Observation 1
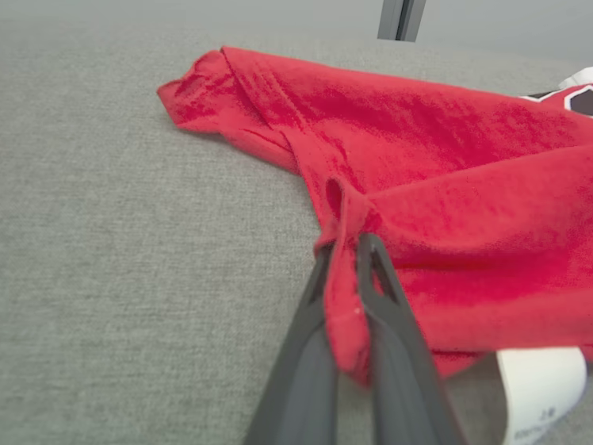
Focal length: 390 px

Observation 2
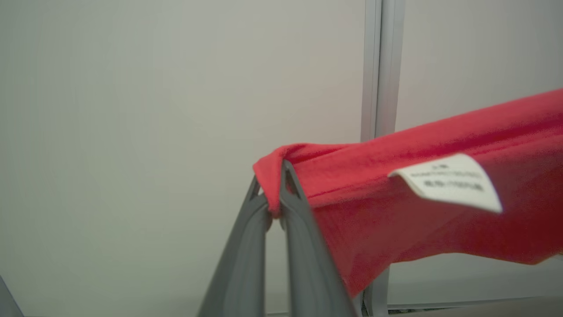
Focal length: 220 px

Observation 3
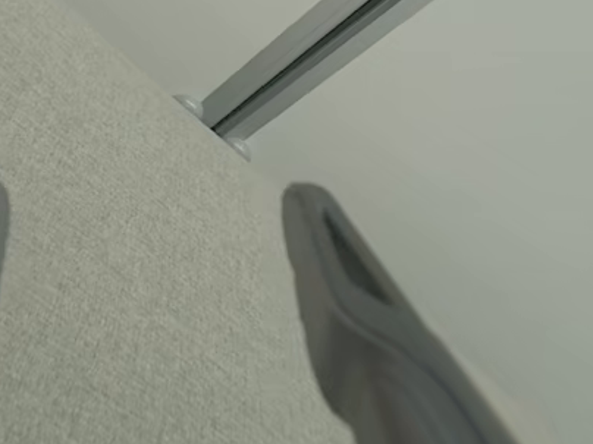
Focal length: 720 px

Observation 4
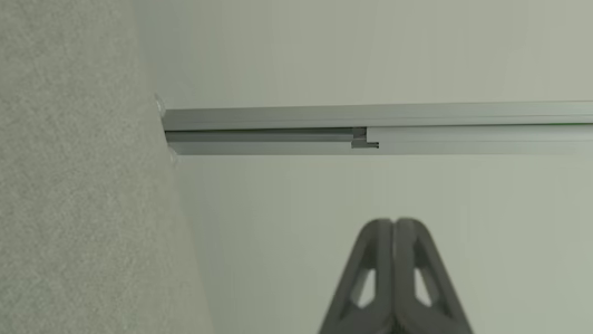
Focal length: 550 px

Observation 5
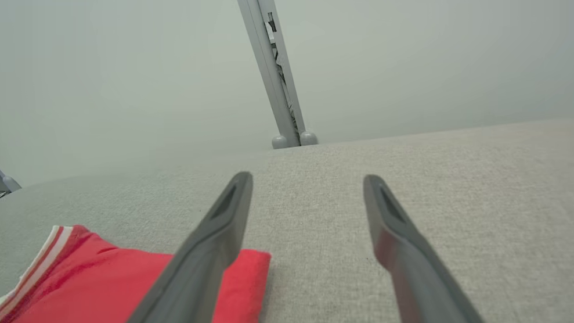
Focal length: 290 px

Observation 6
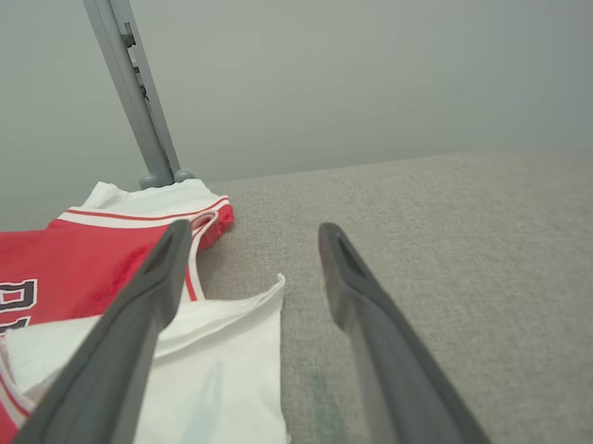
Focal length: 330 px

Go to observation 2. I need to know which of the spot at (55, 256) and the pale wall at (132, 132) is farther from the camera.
That would be the spot at (55, 256).
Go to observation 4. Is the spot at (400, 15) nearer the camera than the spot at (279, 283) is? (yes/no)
yes
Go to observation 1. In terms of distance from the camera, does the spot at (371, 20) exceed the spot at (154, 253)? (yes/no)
yes
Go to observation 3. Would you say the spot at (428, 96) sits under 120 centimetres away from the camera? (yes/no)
yes
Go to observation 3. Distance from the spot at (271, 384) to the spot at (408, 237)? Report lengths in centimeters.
53.3 centimetres
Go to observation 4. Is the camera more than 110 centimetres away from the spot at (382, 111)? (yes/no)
no
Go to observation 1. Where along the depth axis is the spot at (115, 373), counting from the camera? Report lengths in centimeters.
Maybe 12.2 centimetres.
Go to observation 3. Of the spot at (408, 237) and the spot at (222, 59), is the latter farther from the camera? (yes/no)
no
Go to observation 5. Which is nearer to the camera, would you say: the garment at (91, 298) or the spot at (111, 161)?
The garment at (91, 298) is nearer the lens.
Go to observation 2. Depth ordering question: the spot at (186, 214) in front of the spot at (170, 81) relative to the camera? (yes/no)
no
